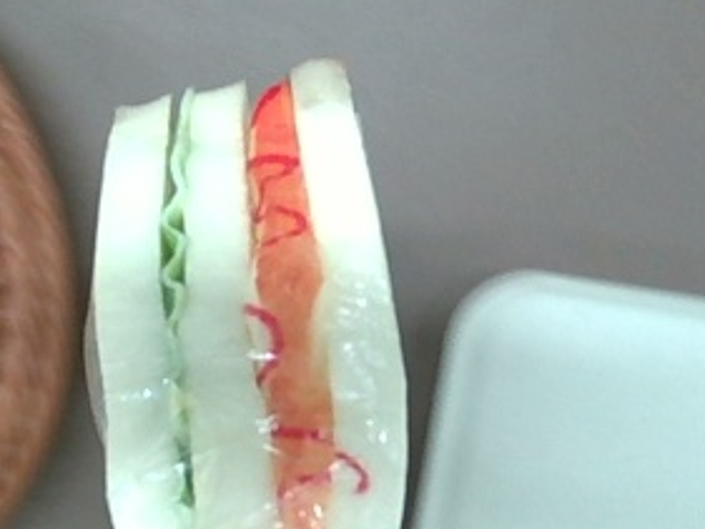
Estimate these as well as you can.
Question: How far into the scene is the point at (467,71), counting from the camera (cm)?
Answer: 39.8 centimeters

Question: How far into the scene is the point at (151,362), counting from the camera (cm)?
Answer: 15.0 centimeters

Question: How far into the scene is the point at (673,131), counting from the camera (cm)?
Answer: 40.4 centimeters

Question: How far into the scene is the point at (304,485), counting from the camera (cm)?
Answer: 13.7 centimeters

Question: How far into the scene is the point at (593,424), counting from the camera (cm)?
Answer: 41.4 centimeters

